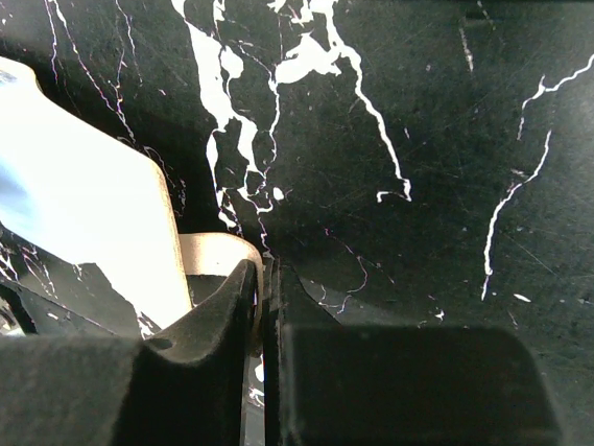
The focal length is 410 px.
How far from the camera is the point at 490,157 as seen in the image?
4.00 inches

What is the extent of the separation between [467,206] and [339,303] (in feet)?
0.20

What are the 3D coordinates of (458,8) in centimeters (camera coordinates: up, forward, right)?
(4.6, 8.7, 3.4)

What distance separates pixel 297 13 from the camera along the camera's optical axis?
102mm

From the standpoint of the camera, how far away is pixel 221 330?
3.17 inches

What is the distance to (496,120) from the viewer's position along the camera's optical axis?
0.10m

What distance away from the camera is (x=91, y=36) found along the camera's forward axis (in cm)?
13.5

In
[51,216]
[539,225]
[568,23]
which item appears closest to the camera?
[568,23]

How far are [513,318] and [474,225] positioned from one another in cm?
3.4

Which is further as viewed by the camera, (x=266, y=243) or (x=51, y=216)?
(x=51, y=216)

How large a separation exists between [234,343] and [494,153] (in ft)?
0.25

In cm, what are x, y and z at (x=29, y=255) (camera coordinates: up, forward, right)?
(-2.1, 25.5, -17.1)

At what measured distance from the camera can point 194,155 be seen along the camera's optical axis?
5.68 inches

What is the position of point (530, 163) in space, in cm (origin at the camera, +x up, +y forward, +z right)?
(1.4, 9.8, 5.5)

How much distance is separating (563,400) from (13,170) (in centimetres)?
23.9

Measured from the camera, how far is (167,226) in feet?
0.49

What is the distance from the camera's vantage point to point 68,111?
161 millimetres

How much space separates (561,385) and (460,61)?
0.347 ft

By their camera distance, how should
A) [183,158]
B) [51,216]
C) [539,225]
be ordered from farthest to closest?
1. [51,216]
2. [183,158]
3. [539,225]

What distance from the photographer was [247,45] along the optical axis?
0.369 feet

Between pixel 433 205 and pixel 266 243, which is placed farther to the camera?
pixel 266 243

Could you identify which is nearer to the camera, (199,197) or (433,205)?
(433,205)

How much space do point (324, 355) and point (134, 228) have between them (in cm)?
14.3
